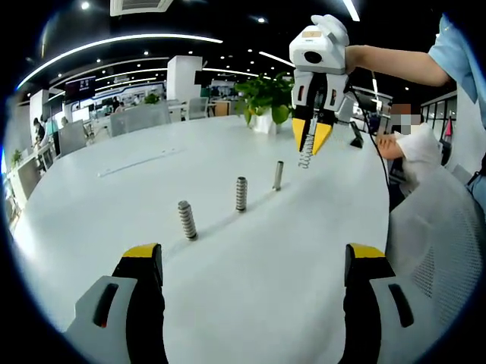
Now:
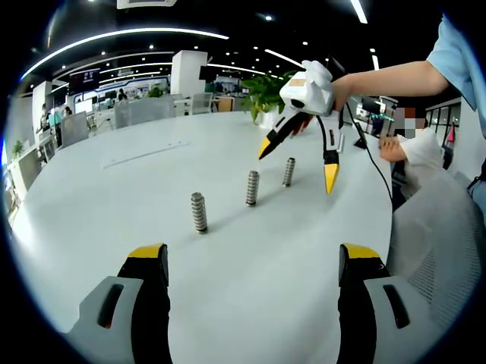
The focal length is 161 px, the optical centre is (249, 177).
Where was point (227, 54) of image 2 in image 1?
[222, 58]
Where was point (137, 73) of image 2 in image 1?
[133, 80]
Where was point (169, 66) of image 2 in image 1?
[165, 71]
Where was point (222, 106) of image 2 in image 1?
[219, 110]
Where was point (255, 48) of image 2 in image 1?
[249, 50]
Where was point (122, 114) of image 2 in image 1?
[119, 122]
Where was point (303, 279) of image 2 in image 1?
[292, 285]
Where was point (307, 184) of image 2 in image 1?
[299, 188]
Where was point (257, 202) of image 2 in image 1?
[247, 207]
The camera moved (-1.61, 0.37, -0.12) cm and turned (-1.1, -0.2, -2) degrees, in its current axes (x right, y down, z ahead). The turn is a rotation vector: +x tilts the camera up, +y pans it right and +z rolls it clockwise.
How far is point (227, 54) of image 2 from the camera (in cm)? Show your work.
In image 1: (222, 58)
Lens distortion: too large to triangulate
Depth by eye ≈ 482.5 cm
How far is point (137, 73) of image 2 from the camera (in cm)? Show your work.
In image 1: (133, 80)
Lens distortion: too large to triangulate
Depth by eye ≈ 412.6 cm
